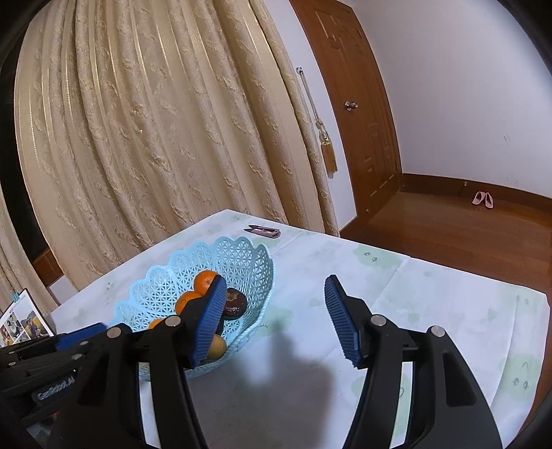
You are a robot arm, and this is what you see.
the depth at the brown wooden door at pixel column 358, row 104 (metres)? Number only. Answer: 1.356
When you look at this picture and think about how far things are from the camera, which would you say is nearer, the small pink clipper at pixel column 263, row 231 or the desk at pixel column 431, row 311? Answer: desk
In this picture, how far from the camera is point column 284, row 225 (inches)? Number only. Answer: 15.2
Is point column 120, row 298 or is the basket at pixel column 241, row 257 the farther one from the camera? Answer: point column 120, row 298
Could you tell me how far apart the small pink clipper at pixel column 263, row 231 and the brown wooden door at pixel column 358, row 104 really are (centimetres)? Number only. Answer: 152.0
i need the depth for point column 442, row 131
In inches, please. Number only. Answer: 53.9
